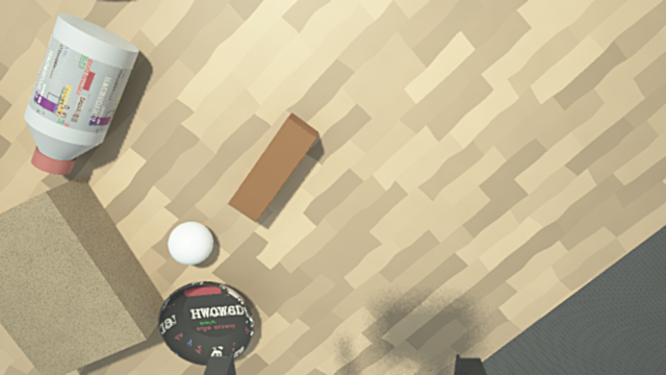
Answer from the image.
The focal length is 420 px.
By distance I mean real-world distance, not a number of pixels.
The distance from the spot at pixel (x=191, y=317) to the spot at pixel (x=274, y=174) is 188 mm.
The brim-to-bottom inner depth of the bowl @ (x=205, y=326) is 24 mm.
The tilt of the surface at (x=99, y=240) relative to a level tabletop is 90°.
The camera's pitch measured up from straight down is 16°.
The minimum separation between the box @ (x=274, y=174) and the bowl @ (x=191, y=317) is 77 mm.
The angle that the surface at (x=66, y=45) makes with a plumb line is 79°.
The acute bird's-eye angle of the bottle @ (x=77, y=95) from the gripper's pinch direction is 60°.
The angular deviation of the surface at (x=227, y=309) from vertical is 90°.
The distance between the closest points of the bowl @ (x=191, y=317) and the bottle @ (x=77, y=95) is 140 mm.
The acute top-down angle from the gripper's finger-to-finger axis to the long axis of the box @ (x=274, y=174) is 53°.
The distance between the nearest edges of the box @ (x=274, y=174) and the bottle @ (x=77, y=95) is 119 mm.
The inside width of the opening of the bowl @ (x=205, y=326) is 89 mm.
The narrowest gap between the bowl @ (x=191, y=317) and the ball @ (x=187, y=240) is 18 mm.
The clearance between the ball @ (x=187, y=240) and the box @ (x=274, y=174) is 41 mm.
